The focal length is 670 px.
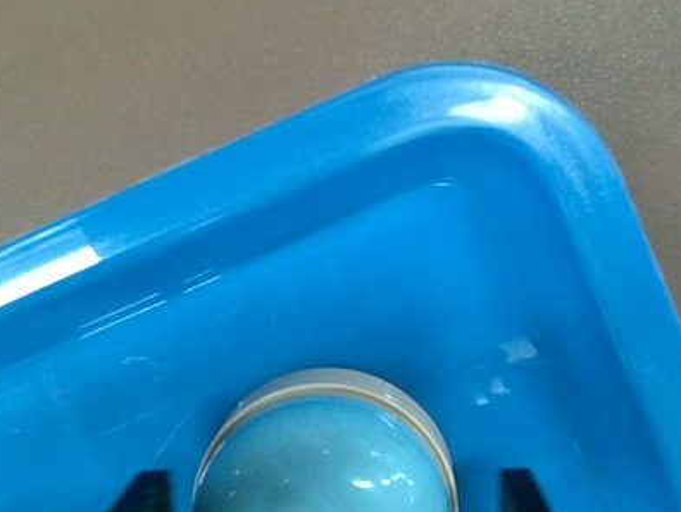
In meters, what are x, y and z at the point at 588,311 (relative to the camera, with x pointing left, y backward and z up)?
(-0.053, -0.141, -0.012)

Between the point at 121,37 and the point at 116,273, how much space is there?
0.07 meters

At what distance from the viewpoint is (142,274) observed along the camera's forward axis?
5.88 inches

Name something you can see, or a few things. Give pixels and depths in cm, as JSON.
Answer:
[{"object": "light blue bell", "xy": [340, 435], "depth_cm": 14.1}, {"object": "blue tray", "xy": [599, 228], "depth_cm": 13.4}]

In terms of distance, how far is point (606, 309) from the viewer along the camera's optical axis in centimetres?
13.6

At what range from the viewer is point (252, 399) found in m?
0.17

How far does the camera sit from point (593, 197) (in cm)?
13.4

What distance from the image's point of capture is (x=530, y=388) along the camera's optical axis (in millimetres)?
168

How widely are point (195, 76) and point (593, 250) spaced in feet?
0.34

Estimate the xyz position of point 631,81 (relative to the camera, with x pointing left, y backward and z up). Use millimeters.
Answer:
(-73, -162, 44)

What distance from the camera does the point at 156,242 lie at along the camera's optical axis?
5.42 inches

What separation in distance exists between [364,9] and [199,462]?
0.403 ft

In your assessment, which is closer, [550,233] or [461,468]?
[550,233]

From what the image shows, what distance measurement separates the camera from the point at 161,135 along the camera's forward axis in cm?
17.2

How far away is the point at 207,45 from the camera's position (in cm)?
16.9

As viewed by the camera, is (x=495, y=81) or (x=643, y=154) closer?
(x=495, y=81)

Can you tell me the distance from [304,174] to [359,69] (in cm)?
4.6
